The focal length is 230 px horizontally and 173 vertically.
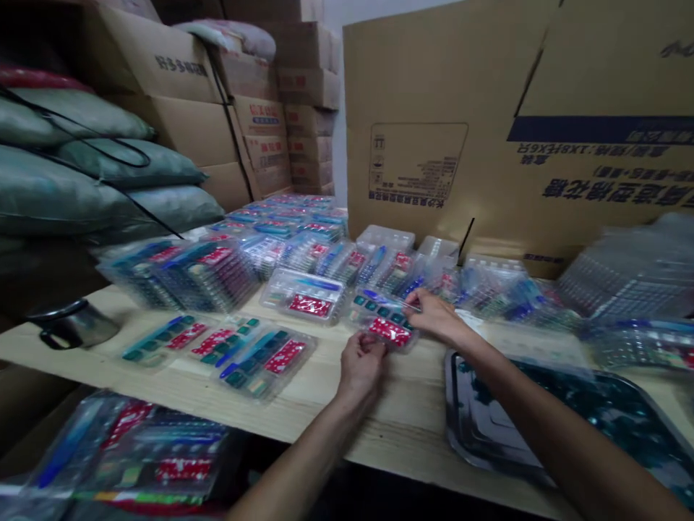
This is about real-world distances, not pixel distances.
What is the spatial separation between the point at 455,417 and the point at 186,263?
0.60 m

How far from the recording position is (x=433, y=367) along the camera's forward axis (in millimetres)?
403

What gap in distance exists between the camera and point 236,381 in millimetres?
384

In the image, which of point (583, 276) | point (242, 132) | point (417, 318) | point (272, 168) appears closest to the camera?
point (417, 318)

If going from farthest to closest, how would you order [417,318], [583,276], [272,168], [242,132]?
[272,168]
[242,132]
[583,276]
[417,318]

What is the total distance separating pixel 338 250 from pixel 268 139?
1.51 metres

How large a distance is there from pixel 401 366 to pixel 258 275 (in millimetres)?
472

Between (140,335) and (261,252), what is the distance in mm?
349

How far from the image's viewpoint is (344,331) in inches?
19.64

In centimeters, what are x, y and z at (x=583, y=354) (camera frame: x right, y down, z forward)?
(44.3, 23.4, 39.3)

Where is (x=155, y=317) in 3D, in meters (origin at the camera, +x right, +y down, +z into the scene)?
(-0.466, 0.184, 0.595)

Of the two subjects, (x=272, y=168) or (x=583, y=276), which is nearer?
(x=583, y=276)

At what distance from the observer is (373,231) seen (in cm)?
69.2

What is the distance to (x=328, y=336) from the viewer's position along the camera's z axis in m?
0.49

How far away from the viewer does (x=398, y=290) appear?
0.52 meters

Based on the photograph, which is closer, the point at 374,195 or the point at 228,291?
the point at 228,291

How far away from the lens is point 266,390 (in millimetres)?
370

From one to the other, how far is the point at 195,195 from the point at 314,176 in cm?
118.7

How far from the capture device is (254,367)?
0.41m

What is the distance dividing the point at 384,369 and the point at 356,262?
13.67 inches

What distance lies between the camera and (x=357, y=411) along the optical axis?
0.28m

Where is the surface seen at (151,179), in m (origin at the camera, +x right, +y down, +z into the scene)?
(-0.741, -0.406, 0.940)
